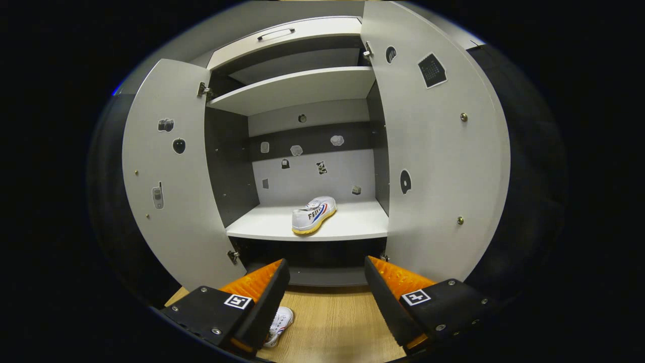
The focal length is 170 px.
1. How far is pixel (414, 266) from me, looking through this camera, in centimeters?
19.2 centimeters.
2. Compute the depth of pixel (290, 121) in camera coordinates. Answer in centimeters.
58.5 centimeters.
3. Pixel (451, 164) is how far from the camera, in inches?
4.5 inches.
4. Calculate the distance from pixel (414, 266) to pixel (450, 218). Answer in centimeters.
13.2 centimeters.
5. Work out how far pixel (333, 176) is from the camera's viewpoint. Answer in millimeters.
635 millimeters.
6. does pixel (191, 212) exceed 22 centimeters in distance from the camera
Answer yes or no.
Yes.
